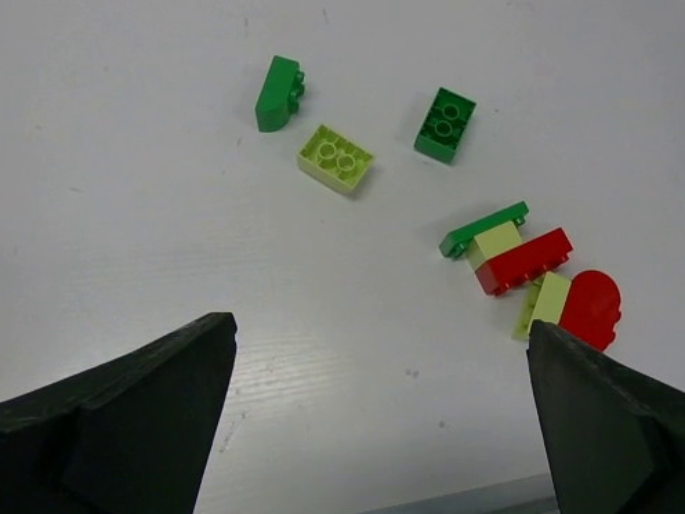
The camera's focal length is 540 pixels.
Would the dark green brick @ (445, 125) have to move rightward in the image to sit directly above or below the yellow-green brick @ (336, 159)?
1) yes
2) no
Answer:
2)
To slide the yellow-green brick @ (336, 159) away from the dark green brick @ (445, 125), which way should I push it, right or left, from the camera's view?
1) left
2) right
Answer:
1)
